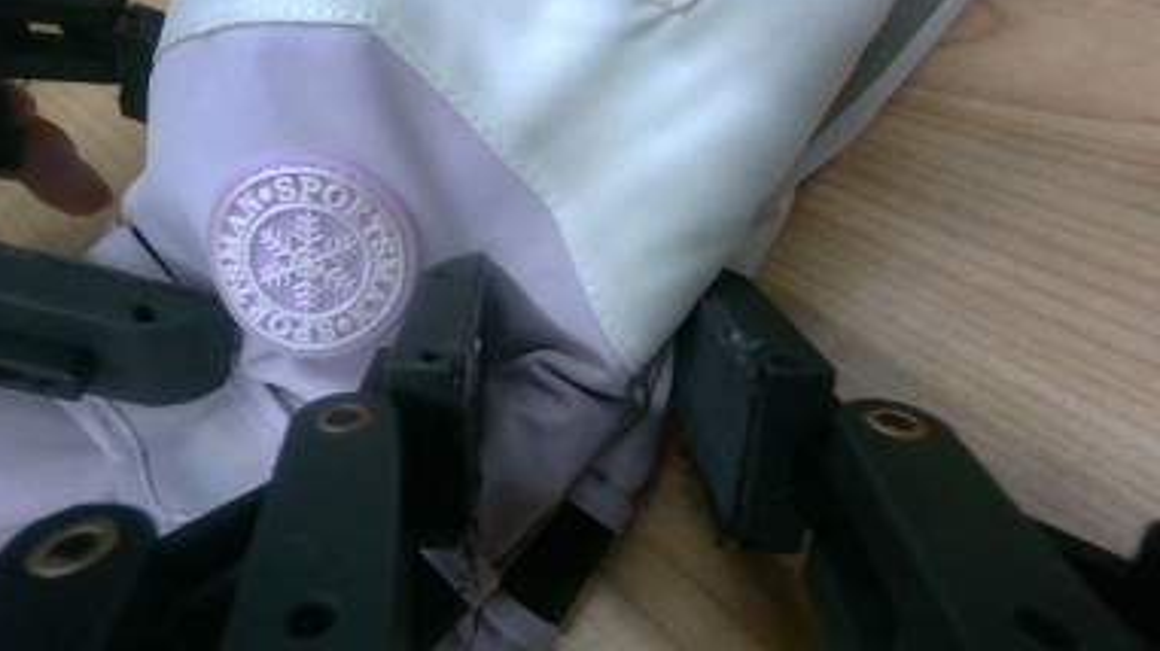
To grasp the round embossed badge, what opening width is needed? Use a full sentence.
The breadth of the round embossed badge is about 2.7 cm.
Please tell me the depth of the round embossed badge as seen from the camera. Use a full sentence.
The round embossed badge is at a depth of 8.8 cm.
